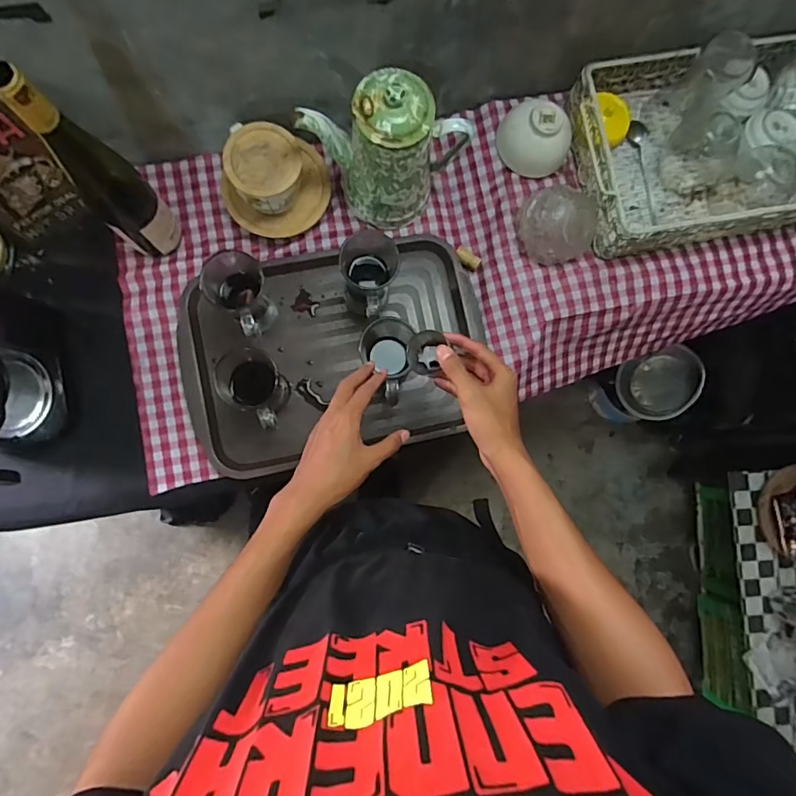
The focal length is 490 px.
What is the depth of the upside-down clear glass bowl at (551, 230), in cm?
70.5
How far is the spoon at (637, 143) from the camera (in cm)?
75.0
